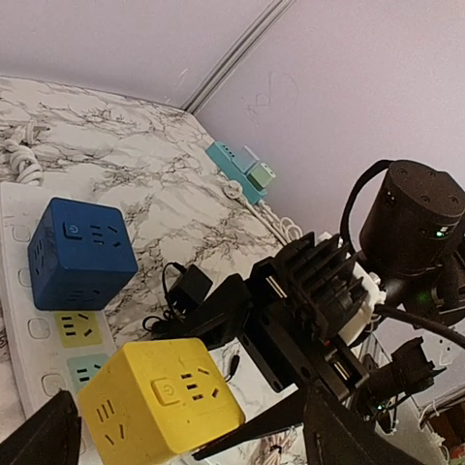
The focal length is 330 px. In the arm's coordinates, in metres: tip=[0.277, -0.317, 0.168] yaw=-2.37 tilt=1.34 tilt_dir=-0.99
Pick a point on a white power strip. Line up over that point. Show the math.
White power strip: pixel (45, 365)
Where the gripper would land: (50, 456)
Error right in the picture ≈ -0.023 m
Error up in the picture ≈ 0.056 m
Picture right, in the arm's axes = (cos(yaw), sin(yaw)) = (cos(-2.37), sin(-2.37)) = (-0.717, -0.697)
Picture up, in the arm's axes = (-sin(yaw), cos(yaw)) = (0.697, -0.717)
Move = error right × picture right + error up × picture up = -0.023 × (-0.717, -0.697) + 0.056 × (0.697, -0.717) = (0.056, -0.024) m
Target = tip + move = (0.277, -0.317) + (0.056, -0.024) = (0.333, -0.341) m
Length of the move = √(0.056² + (-0.024)²) = 0.061 m
Lined up before the move (within 0.02 m)? 0.061 ≥ 0.02, so no
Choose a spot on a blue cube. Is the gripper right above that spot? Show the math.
Blue cube: pixel (81, 257)
Where the gripper would land: (50, 456)
Error right in the picture ≈ -0.030 m (measured parallel to the ground, though from here the point appears right of the landing spot)
Error up in the picture ≈ 0.108 m
Picture right, in the arm's axes = (cos(yaw), sin(yaw)) = (cos(-2.37), sin(-2.37)) = (-0.717, -0.697)
Picture up, in the arm's axes = (-sin(yaw), cos(yaw)) = (0.697, -0.717)
Move = error right × picture right + error up × picture up = -0.030 × (-0.717, -0.697) + 0.108 × (0.697, -0.717) = (0.097, -0.057) m
Target = tip + move = (0.277, -0.317) + (0.097, -0.057) = (0.374, -0.374) m
Length of the move = √(0.097² + (-0.057)²) = 0.113 m
Lined up (within 0.02 m)? 0.113 ≥ 0.02, so no
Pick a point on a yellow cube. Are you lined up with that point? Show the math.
Yellow cube: pixel (159, 401)
Where the gripper would land: (50, 456)
Error right in the picture ≈ 0.015 m
Error up in the picture ≈ 0.018 m
Picture right, in the arm's axes = (cos(yaw), sin(yaw)) = (cos(-2.37), sin(-2.37)) = (-0.717, -0.697)
Picture up, in the arm's axes = (-sin(yaw), cos(yaw)) = (0.697, -0.717)
Move = error right × picture right + error up × picture up = 0.015 × (-0.717, -0.697) + 0.018 × (0.697, -0.717) = (0.002, -0.023) m
Target = tip + move = (0.277, -0.317) + (0.002, -0.023) = (0.279, -0.340) m
Length of the move = √(0.002² + (-0.023)²) = 0.023 m
Lined up (within 0.02 m)? 0.023 ≥ 0.02, so no
